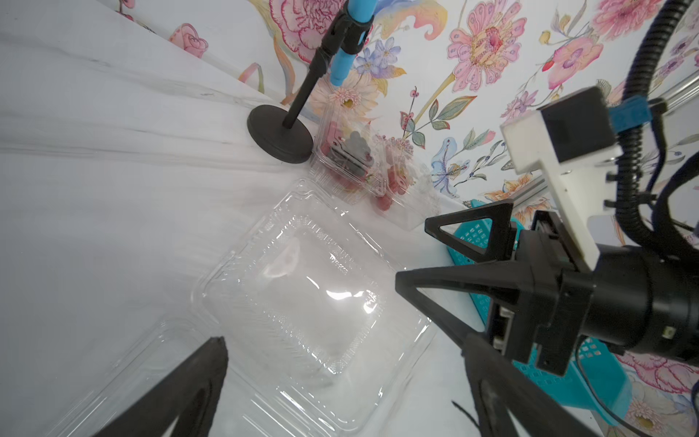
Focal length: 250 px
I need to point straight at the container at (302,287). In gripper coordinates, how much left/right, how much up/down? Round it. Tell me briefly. Move 5 centimetres to the left and 11 centimetres down.
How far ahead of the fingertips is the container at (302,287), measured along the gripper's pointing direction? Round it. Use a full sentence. Along the gripper's pointing direction, the container at (302,287) lies ahead of the fingertips by 15 centimetres.
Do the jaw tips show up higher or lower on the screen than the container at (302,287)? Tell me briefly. The jaw tips are lower in the 2D image.
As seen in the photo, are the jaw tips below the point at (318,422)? No.
